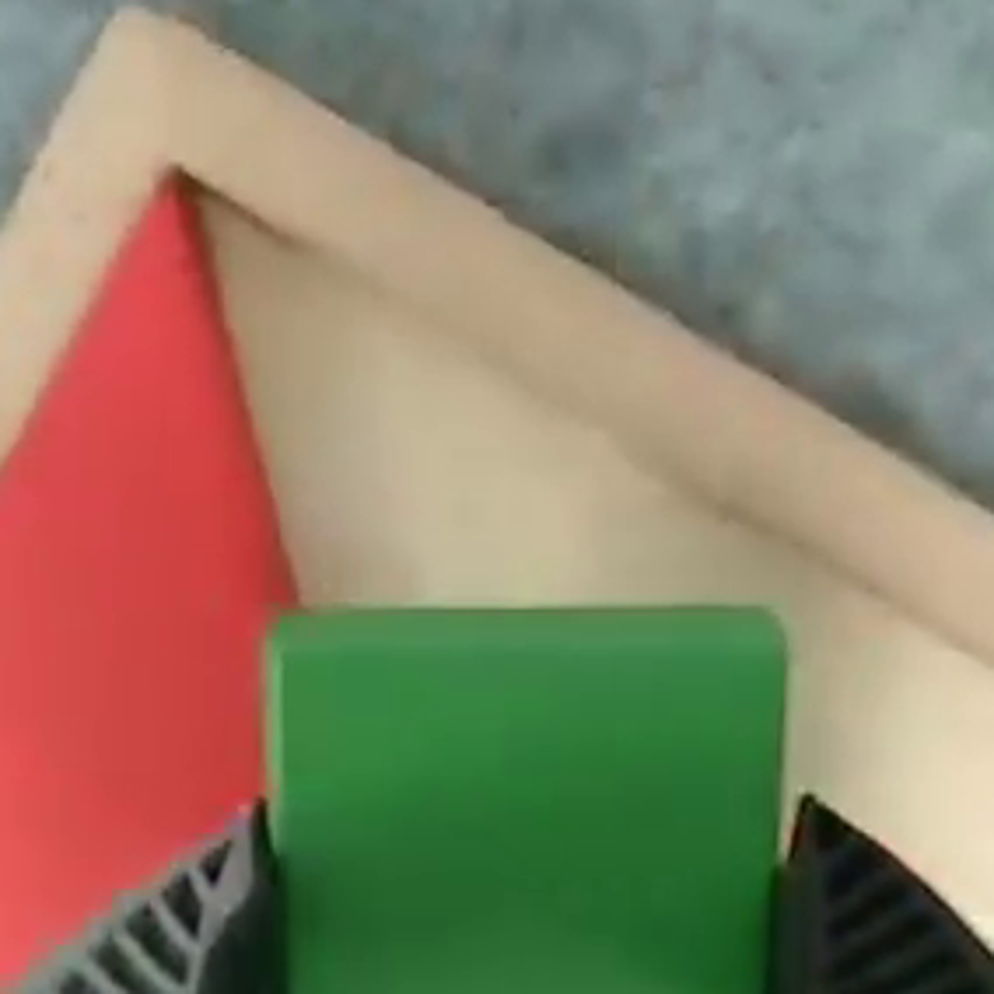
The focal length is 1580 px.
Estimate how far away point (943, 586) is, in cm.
12.6
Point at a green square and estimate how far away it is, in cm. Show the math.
Pixel: (523, 803)
Opposite edges: (281, 854), (775, 854)
Size in the image = 775 - 281 = 494 px
True size: about 3.7 cm
Depth = focal length * true size / size in the image = 1580 * 3.7 / 494 = 11.8 cm
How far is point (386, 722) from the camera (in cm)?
11.5
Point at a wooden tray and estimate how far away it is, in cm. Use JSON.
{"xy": [484, 428], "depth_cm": 13.4}
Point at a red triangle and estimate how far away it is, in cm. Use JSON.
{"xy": [64, 726], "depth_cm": 13.2}
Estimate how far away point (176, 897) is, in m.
0.112
